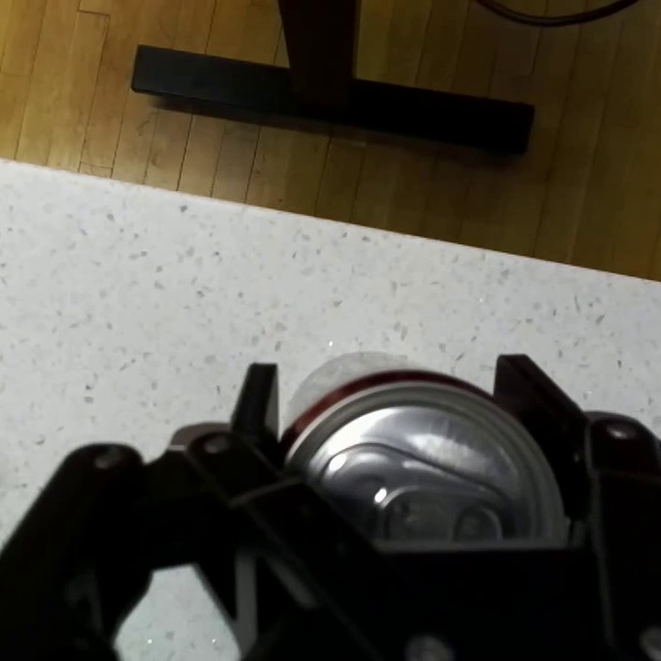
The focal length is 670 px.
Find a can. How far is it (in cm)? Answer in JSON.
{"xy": [414, 453], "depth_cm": 12.9}
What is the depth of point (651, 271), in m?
1.03
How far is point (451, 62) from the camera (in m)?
1.06
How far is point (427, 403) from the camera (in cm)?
13.2
